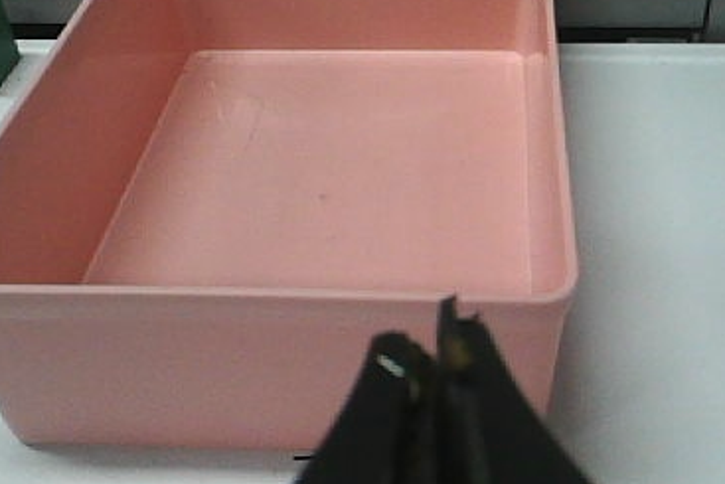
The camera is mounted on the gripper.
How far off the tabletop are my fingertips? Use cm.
24.9
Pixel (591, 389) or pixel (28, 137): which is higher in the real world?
pixel (28, 137)
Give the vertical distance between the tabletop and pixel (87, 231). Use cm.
2.0
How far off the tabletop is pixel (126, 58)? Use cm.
5.9
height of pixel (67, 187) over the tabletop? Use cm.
5.0
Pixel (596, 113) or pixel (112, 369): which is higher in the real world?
pixel (112, 369)
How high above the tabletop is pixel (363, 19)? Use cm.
2.9
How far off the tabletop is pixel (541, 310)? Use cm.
9.8
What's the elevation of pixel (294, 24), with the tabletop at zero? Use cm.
2.6
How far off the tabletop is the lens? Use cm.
34.6
